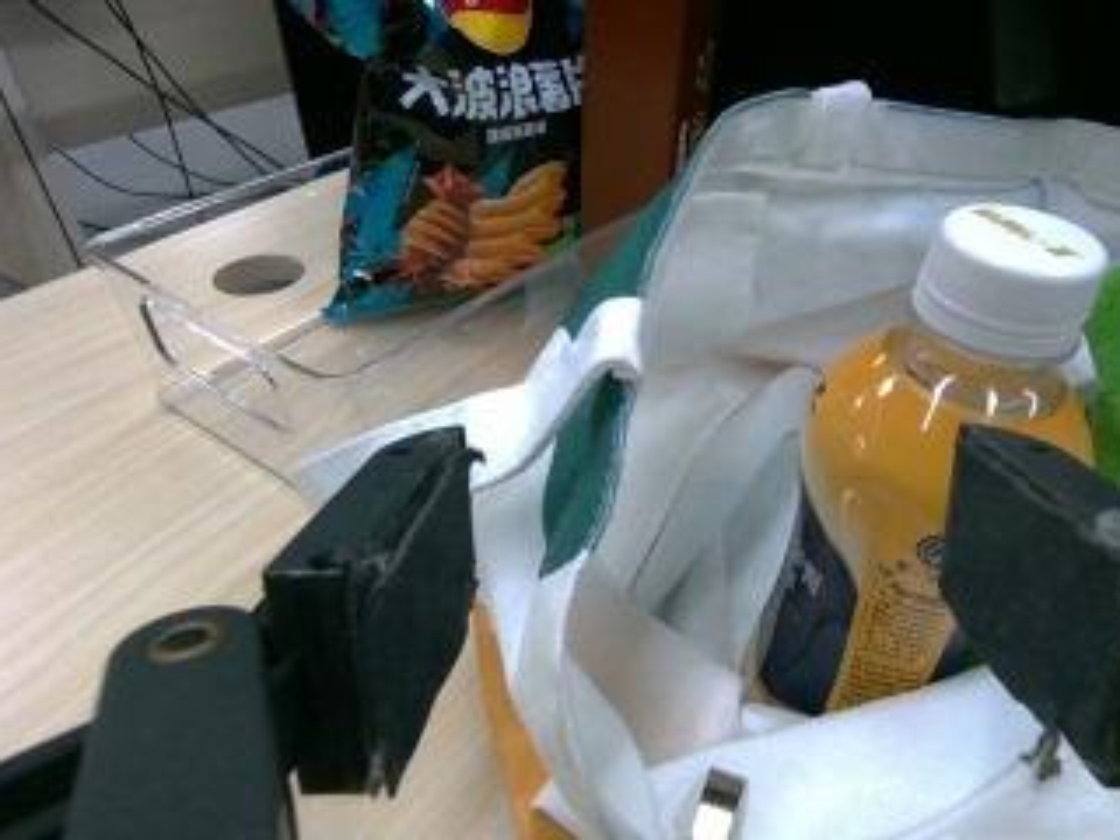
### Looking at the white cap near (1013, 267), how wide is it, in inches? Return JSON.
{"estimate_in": 1.1}

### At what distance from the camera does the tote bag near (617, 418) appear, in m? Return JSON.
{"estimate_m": 0.161}

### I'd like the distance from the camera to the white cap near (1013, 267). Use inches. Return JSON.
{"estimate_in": 5.0}

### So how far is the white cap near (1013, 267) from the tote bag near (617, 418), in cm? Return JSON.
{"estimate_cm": 8.0}

